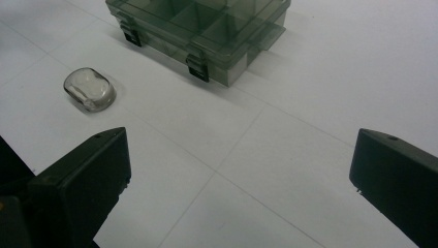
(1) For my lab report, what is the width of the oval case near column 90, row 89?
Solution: That'd be about 3.9 cm.
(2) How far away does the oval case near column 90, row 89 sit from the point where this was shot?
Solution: It's about 25.5 cm away.
